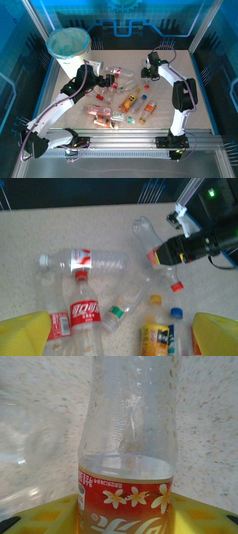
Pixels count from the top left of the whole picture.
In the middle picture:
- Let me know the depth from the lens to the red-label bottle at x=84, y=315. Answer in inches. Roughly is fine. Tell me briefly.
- Around 11 inches.
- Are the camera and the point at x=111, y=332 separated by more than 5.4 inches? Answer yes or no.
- Yes
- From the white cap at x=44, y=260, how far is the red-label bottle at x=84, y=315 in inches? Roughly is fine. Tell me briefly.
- I'd say 7 inches.
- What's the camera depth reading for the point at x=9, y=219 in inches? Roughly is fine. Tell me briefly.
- The point at x=9, y=219 sits about 17 inches away.
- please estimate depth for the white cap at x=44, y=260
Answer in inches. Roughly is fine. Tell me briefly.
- Around 13 inches.
